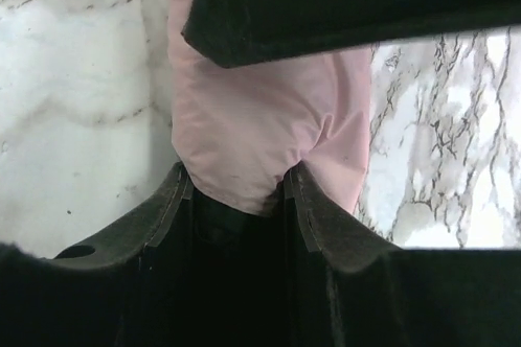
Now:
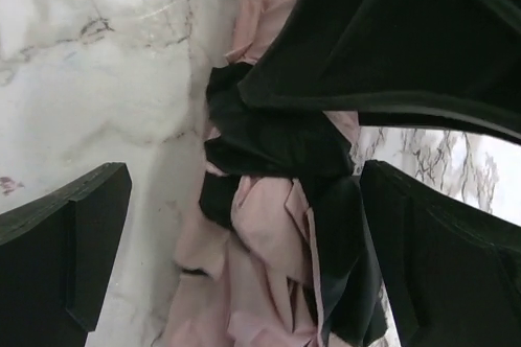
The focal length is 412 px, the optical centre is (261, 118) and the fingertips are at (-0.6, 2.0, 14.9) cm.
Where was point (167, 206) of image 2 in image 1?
[127, 191]
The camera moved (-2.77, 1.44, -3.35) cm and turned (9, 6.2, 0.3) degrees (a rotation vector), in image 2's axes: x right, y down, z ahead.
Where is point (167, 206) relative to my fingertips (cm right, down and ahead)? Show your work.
Match in image 1: (127, 191)
Lens distortion: small
Without the rotation = (127, 191) rotated by (-9, -6.2, -0.3) degrees = (69, 266)
Shift in x = 69 - 167 = -98 px
Pixels from centre = 69 - 261 = -192 px
Depth = (focal length * move right - pixels from centre * move ahead) / shift = (412 * (-2.77) - (-192) * (-3.35)) / (-98) = (-1141.24 - 643.2) / (-98) = -1784.44 / (-98) = 18.2 cm
Right of the camera = (x - centre x) * depth / focal length = (167 - 261) * 18.2 / 412 = -4.2 cm
Down from the camera = (y - centre y) * depth / focal length = (206 - 118) * 18.2 / 412 = 3.9 cm
Offset = (right, down, depth) - fingertips = (-4.2, 3.9, 18.2) - (-0.6, 2.0, 14.9) = (-3.6, 1.9, 3.3) cm
If I closed now, would that point be between the fingertips? no
